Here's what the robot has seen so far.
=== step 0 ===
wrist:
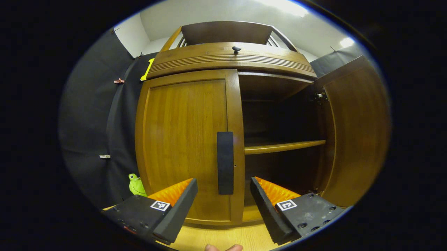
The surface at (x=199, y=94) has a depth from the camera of 0.252 m.
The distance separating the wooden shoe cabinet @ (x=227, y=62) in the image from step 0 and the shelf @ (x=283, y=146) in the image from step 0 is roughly 0.292 m.
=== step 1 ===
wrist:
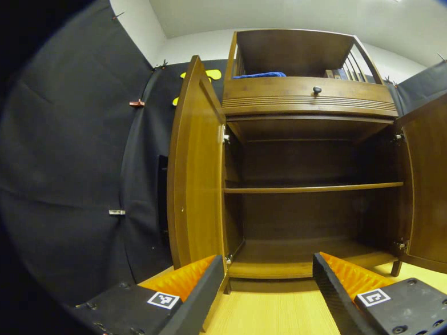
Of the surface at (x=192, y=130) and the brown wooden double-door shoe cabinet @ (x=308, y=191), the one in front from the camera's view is the surface at (x=192, y=130).
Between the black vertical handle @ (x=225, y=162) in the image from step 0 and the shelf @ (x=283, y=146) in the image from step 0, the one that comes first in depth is the black vertical handle.
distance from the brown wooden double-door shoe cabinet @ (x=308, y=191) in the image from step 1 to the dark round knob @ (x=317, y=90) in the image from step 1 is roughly 0.333 m
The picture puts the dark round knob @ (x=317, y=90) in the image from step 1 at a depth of 0.434 m.
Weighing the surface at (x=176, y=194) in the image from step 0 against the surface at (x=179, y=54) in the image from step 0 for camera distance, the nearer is the surface at (x=176, y=194) in the image from step 0.
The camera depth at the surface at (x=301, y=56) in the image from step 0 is 0.262 m.
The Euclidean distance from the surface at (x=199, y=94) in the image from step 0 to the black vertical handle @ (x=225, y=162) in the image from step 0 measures 0.184 m.
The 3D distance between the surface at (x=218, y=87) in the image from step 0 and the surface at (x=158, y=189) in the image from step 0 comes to 0.348 m.
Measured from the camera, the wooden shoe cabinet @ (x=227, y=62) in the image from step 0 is 0.260 m away.
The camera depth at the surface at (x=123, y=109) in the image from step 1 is 0.886 m.
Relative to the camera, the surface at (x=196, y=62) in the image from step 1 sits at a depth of 0.251 m.
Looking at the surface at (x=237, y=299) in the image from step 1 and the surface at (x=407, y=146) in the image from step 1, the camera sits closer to the surface at (x=407, y=146) in the image from step 1.
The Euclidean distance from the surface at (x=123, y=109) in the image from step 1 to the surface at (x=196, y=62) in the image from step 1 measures 0.849 m.
